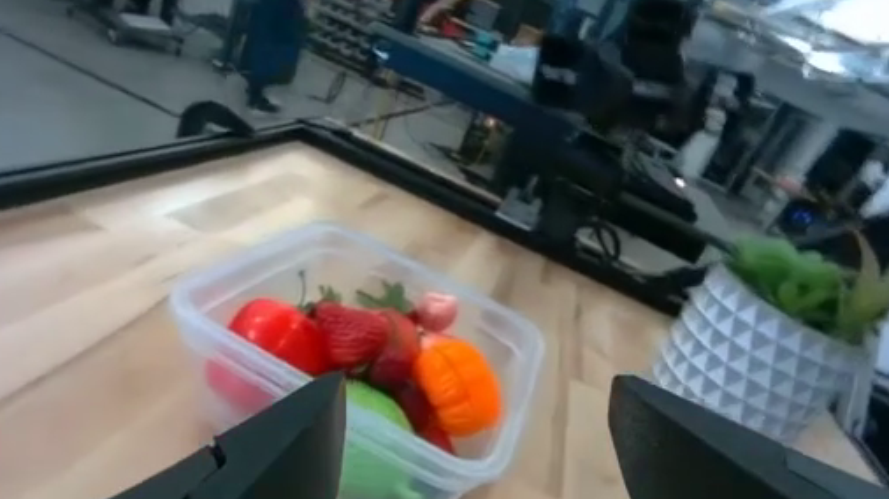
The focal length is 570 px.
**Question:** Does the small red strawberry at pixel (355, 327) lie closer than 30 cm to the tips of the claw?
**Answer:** Yes.

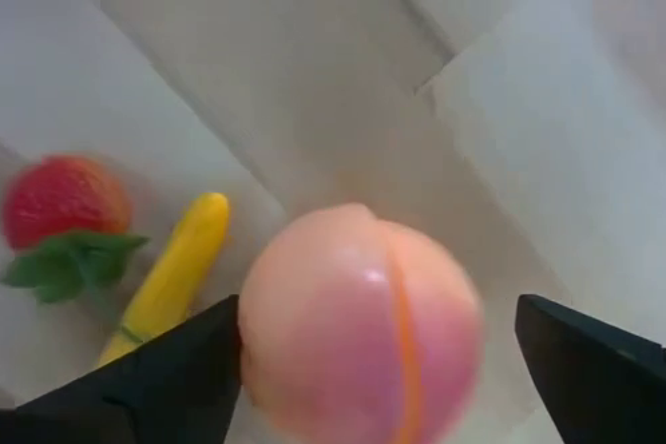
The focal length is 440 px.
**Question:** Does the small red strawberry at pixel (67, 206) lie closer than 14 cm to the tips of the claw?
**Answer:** Yes.

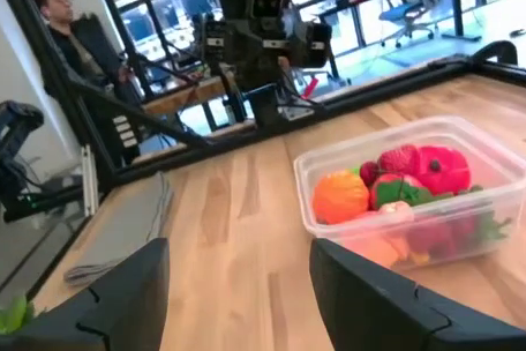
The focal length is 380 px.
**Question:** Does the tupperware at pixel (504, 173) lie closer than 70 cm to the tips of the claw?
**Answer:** Yes.

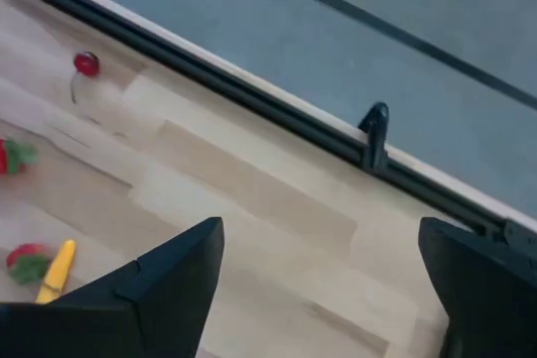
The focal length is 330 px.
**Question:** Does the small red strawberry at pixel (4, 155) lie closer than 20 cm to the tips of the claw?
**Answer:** No.

